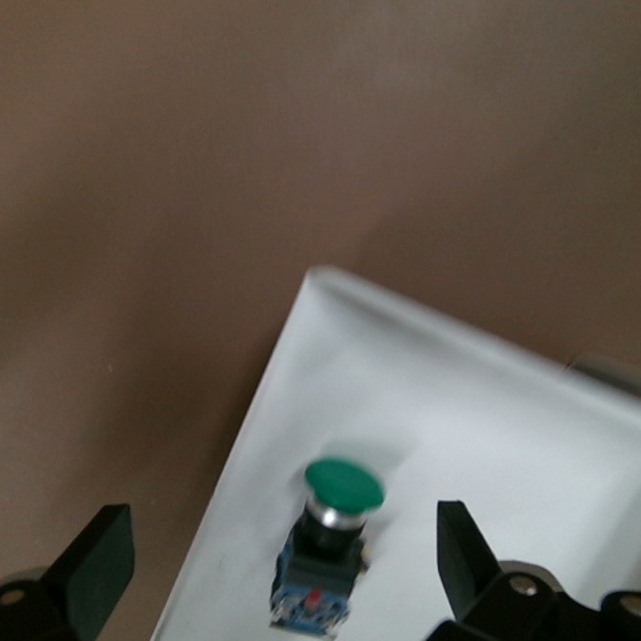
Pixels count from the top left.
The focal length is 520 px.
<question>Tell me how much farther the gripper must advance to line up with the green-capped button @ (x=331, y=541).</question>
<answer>6.8 centimetres</answer>
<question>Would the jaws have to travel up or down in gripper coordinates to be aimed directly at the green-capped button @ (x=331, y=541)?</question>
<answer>down</answer>
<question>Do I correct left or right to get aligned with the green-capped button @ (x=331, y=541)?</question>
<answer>right</answer>
